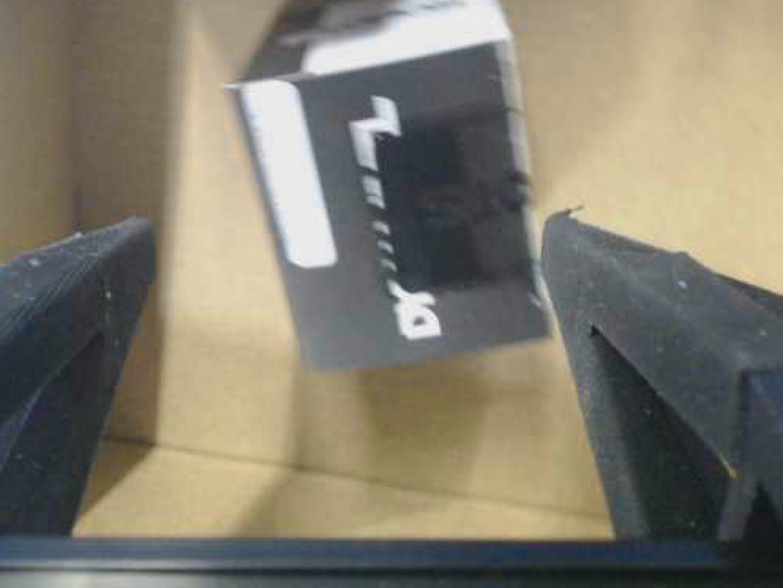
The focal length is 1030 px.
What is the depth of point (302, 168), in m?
0.18
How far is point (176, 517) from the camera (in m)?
0.26
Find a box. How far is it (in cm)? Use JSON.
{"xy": [382, 101], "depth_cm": 17.5}
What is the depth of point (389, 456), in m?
0.27
